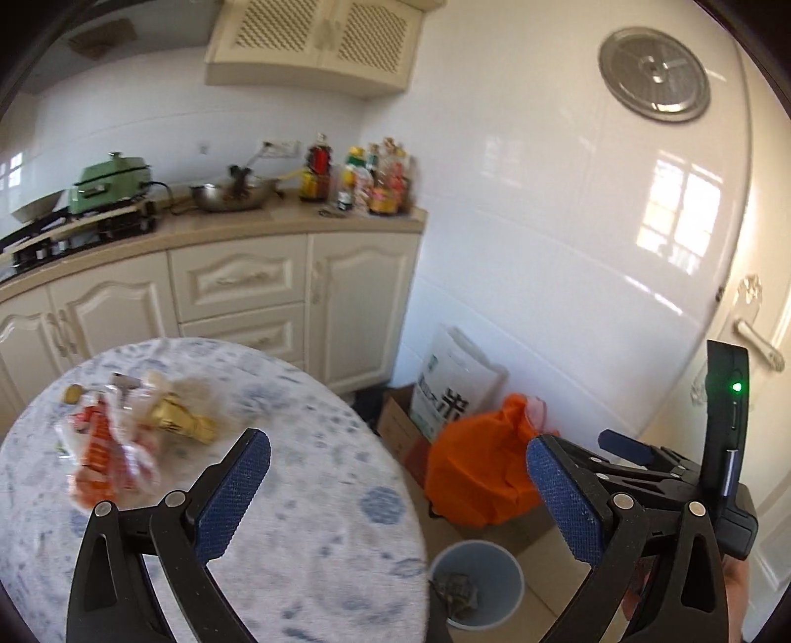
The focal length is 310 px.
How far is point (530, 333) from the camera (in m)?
0.79
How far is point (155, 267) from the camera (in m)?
0.60
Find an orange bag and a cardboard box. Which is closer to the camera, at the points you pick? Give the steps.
Orange bag: at (479, 483), depth: about 68.0 cm
Cardboard box: at (402, 438), depth: about 108.5 cm
Depths: 68.0 < 108.5
Answer: orange bag
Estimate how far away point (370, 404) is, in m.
1.26
